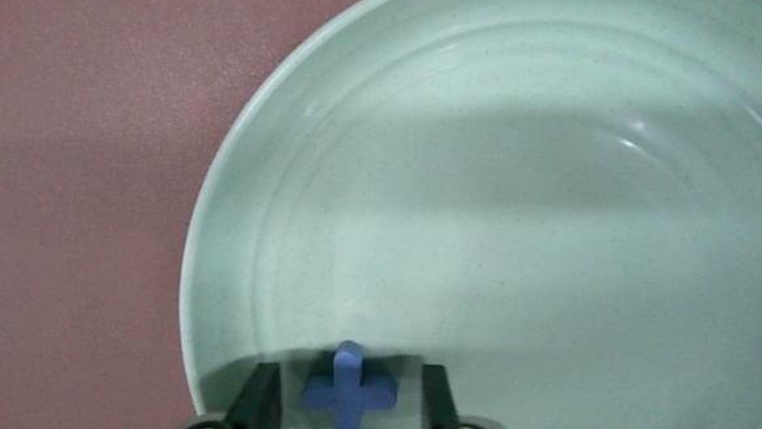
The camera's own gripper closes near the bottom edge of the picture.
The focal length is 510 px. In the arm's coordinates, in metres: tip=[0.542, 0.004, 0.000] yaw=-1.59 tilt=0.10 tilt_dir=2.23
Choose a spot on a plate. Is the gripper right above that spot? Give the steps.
Plate: pixel (514, 176)
Spot straight below the gripper: (348, 410)
Gap right in the image ≈ 0.052 m
Gap up in the image ≈ 0.075 m
Image right, in the arm's axes = (cos(yaw), sin(yaw)) = (cos(-1.59), sin(-1.59)) = (-0.019, -1.000)
Image up, in the arm's axes = (-sin(yaw), cos(yaw)) = (1.000, -0.019)
Move = gap right × image right + gap up × image up = 0.052 × (-0.019, -1.000) + 0.075 × (1.000, -0.019) = (0.074, -0.053) m
Target = tip + move = (0.542, 0.004) + (0.074, -0.053) = (0.616, -0.049) m
Length of the move = √(0.074² + (-0.053)²) = 0.091 m
Lined up (within 0.02 m)? 0.091 ≥ 0.02, so no
